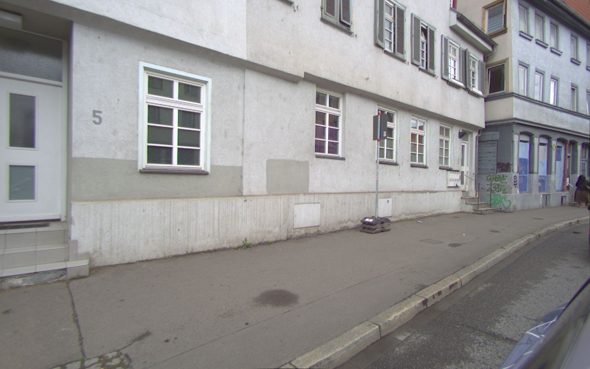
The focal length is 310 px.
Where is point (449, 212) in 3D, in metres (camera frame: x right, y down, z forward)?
(6.09, 1.18, 11.73)

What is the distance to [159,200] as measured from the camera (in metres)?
4.90

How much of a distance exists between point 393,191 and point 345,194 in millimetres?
2257

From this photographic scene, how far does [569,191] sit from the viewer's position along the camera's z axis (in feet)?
51.7

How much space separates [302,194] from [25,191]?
4869mm

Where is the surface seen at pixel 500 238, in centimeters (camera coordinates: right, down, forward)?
(495, 129, 720)

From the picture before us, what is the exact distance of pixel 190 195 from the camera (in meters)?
5.38

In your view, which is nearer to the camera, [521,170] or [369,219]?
[369,219]

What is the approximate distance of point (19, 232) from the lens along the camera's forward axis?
13.2 ft

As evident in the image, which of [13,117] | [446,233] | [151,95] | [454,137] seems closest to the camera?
[151,95]

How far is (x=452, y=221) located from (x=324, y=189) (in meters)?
4.88

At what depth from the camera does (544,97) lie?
14.8 meters

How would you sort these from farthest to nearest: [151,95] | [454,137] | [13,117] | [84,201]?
[454,137] → [13,117] → [151,95] → [84,201]

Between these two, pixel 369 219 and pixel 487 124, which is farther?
pixel 487 124

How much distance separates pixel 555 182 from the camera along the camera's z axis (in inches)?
595

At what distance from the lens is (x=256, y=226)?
6.05 metres

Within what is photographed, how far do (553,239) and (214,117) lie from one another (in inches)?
350

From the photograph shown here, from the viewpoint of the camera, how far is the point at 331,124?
815cm

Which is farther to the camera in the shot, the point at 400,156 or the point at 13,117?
the point at 400,156

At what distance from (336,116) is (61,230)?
6394 millimetres

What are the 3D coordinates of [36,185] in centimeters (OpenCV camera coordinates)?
(-395, 6, 474)

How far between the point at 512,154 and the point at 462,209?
3.44 metres

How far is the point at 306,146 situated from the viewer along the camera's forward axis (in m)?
7.13
